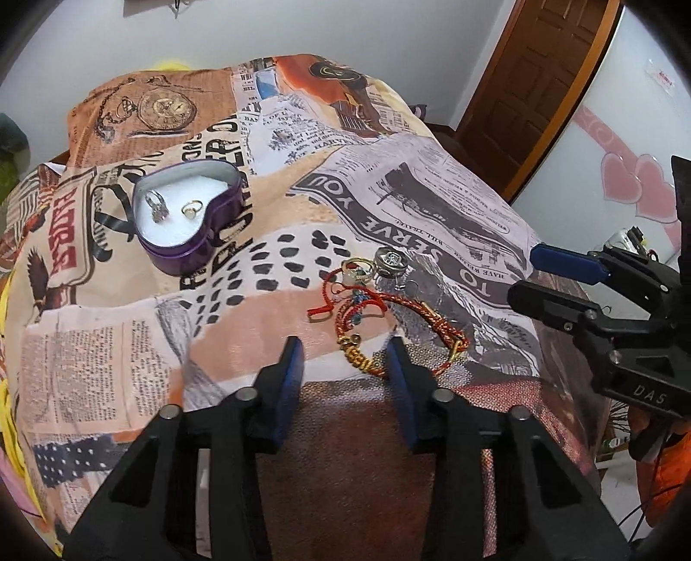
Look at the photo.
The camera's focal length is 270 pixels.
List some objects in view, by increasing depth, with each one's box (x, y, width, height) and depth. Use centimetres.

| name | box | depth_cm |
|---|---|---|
| gold ring | [341, 257, 35, 27] | 16.1 |
| purple heart-shaped box | [133, 160, 110, 116] | 16.5 |
| silver ring | [374, 246, 35, 44] | 16.9 |
| silver ring | [144, 190, 25, 34] | 16.9 |
| gold ring | [181, 200, 22, 20] | 17.6 |

